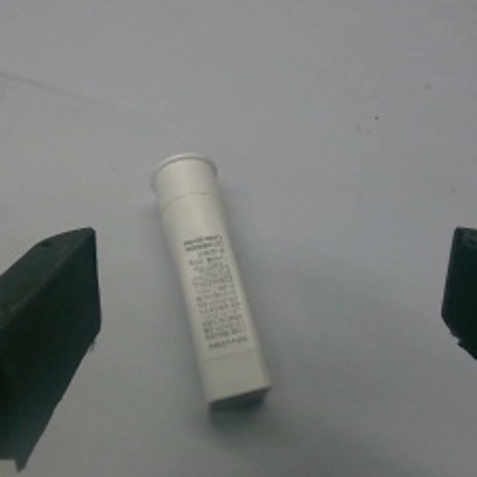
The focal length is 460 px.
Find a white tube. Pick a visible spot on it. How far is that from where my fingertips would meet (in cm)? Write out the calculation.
Where the fingertips would meet: at (265, 251), depth ≈ 11.2 cm
White tube: at (210, 289), depth ≈ 14.5 cm
Forward = object depth - fingertip depth = 14.5 - 11.2 = 3.3 cm
Right of the fingertips ≈ -1.5 cm
Down from the fingertips ≈ 1.4 cm
Total distance = sqrt(forward^2 + right^2 + down^2) = sqrt(3.3^2 + (-1.5)^2 + 1.4^2) = 3.9 cm
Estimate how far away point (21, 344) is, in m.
0.068
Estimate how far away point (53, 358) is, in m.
0.078
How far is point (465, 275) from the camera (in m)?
0.090
